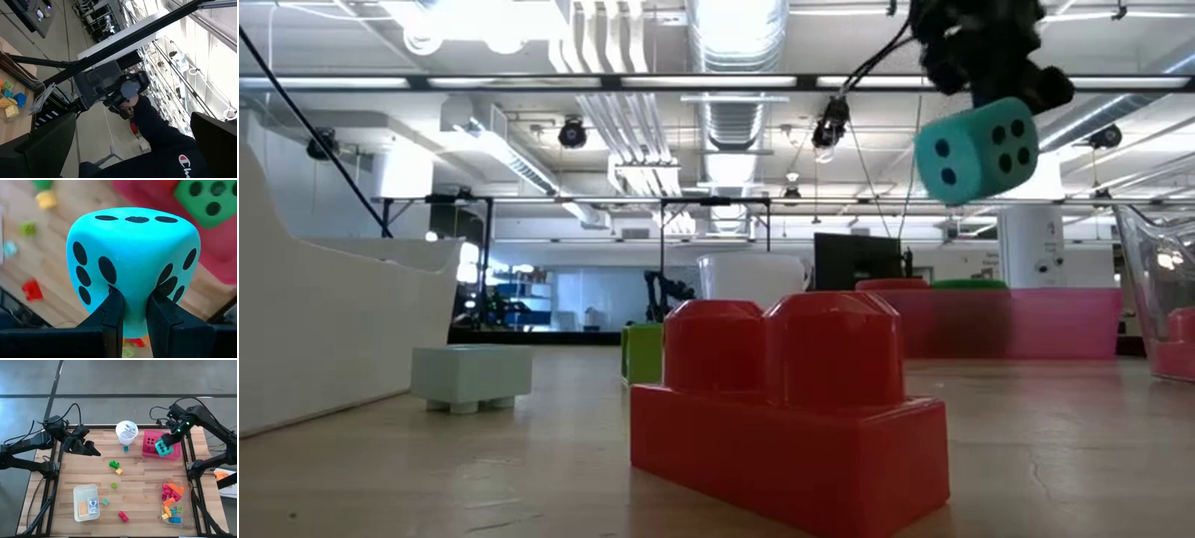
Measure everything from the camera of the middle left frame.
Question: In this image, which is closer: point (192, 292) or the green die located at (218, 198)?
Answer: the green die located at (218, 198)

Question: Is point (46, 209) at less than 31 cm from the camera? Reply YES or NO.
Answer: NO

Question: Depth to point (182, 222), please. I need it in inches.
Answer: approximately 4.6 in

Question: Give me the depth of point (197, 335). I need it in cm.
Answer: approximately 4.3 cm

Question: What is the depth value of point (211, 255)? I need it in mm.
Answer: approximately 287 mm

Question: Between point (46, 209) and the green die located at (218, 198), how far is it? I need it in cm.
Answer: approximately 36.3 cm

